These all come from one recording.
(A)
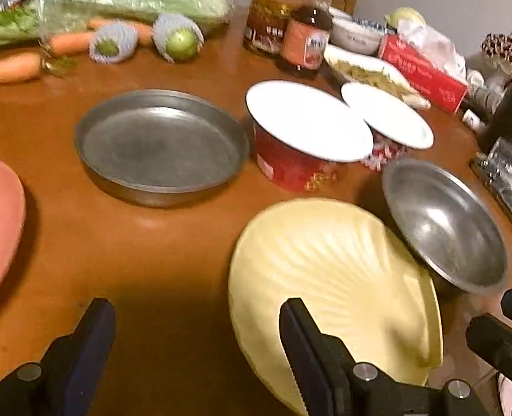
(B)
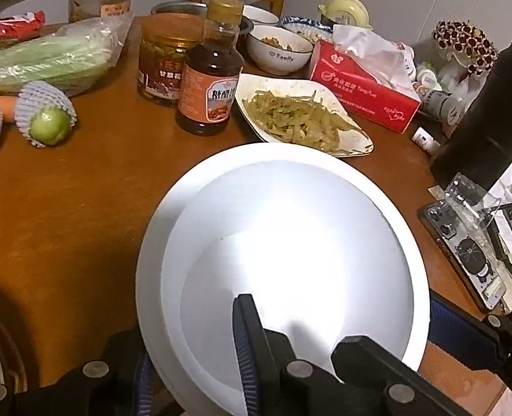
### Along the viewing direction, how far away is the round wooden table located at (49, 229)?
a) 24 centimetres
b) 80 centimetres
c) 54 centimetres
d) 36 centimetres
a

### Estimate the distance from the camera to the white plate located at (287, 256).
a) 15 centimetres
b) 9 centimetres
a

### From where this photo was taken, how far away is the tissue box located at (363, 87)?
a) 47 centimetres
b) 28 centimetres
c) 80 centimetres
a

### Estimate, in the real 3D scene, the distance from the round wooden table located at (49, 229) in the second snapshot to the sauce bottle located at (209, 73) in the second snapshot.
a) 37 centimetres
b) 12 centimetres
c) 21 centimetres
c

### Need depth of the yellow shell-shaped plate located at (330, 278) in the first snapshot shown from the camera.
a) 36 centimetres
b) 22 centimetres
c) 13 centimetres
b

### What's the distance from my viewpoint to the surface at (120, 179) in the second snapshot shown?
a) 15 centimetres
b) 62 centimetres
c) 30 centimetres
c

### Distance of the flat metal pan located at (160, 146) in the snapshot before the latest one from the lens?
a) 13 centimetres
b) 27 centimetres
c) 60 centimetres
b

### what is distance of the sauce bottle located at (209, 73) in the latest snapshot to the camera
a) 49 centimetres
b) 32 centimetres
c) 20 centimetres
b

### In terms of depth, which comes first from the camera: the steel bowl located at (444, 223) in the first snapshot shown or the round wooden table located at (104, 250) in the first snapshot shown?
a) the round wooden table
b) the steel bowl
a

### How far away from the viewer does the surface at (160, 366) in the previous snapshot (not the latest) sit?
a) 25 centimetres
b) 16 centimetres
b

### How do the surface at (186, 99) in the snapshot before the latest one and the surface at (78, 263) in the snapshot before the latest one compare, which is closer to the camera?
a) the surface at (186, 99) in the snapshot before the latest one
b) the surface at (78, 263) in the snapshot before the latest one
b

